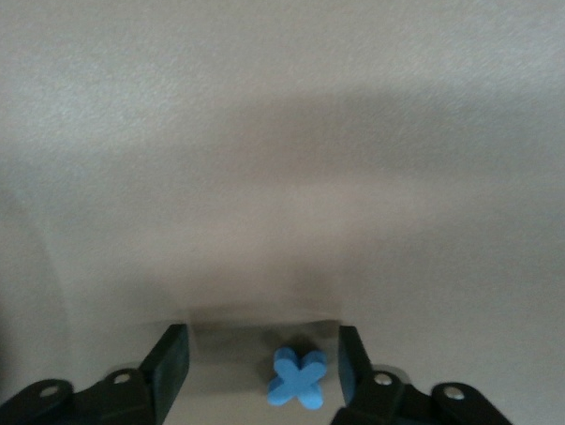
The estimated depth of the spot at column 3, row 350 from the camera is 15.8 cm.
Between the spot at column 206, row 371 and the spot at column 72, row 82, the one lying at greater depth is the spot at column 206, row 371.
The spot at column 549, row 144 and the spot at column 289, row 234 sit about 10.6 cm from each other.
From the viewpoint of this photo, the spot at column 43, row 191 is 14.1 cm away.
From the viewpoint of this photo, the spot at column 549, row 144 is 13.8 cm away.
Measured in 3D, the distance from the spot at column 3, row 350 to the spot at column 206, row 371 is 8.9 cm.
